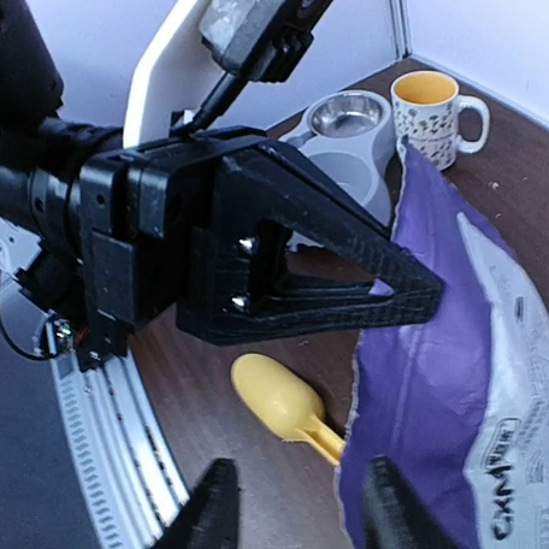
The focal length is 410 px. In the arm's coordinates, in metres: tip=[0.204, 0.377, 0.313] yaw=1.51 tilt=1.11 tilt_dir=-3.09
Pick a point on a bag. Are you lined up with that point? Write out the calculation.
Bag: pixel (464, 399)
Going straight down, the gripper lands at: (373, 518)
Error right in the image ≈ 0.050 m
Error up in the image ≈ 0.026 m
Image right, in the arm's axes = (cos(yaw), sin(yaw)) = (cos(1.51), sin(1.51)) = (0.061, 0.998)
Image up, in the arm's axes = (-sin(yaw), cos(yaw)) = (-0.998, 0.061)
Move = error right · image right + error up · image up = 0.050 · (0.061, 0.998) + 0.026 · (-0.998, 0.061) = (-0.023, 0.051) m
Target = tip + move = (0.204, 0.377) + (-0.023, 0.051) = (0.181, 0.428) m
Distance to move = √((-0.023)² + 0.051²) = 0.056 m
Lined up (within 0.02 m)? 0.056 ≥ 0.02, so no
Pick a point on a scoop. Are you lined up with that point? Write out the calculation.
Scoop: pixel (277, 395)
Going straight down, the gripper lands at: (373, 518)
Error right in the image ≈ -0.082 m
Error up in the image ≈ 0.121 m
Image right, in the arm's axes = (cos(yaw), sin(yaw)) = (cos(1.51), sin(1.51)) = (0.061, 0.998)
Image up, in the arm's axes = (-sin(yaw), cos(yaw)) = (-0.998, 0.061)
Move = error right · image right + error up · image up = -0.082 · (0.061, 0.998) + 0.121 · (-0.998, 0.061) = (-0.126, -0.074) m
Target = tip + move = (0.204, 0.377) + (-0.126, -0.074) = (0.078, 0.303) m
Distance to move = √((-0.126)² + (-0.074)²) = 0.146 m
Lined up (within 0.02 m)? 0.146 ≥ 0.02, so no
